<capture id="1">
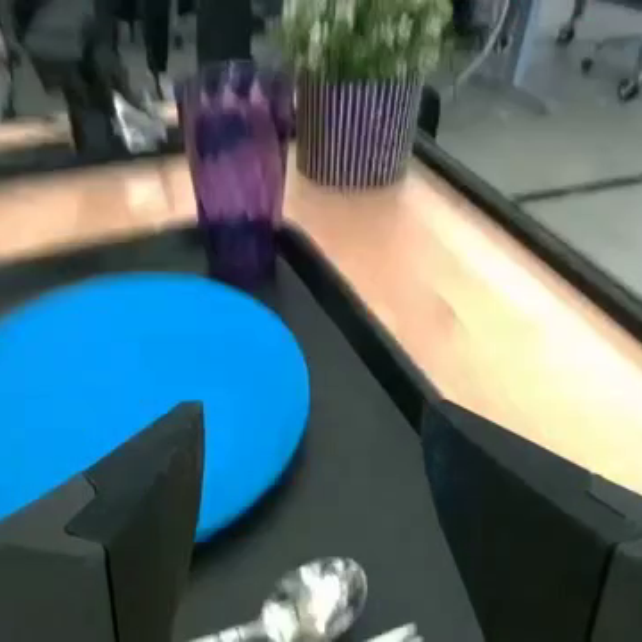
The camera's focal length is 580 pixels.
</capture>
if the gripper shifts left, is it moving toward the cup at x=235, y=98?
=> yes
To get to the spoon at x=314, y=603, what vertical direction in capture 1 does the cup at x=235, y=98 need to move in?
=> down
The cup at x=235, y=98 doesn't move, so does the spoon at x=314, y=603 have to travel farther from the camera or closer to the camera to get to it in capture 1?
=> farther
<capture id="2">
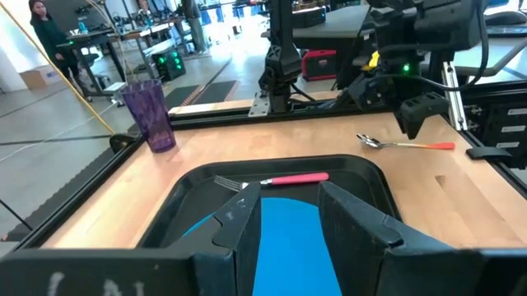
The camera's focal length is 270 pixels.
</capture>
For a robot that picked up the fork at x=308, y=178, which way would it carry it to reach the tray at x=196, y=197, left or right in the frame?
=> left
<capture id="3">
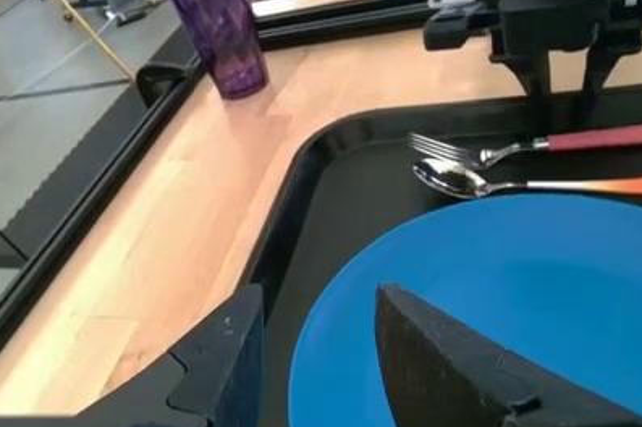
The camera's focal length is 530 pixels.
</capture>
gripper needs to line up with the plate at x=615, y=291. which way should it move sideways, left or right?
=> right
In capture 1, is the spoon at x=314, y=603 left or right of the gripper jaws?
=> right
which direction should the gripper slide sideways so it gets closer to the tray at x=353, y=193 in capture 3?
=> right
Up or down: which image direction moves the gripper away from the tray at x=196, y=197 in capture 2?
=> up
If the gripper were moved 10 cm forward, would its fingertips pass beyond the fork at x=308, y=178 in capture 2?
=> no
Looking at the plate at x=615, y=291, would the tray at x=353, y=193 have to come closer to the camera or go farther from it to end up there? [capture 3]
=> closer
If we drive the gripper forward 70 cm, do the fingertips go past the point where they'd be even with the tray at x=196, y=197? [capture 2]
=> yes
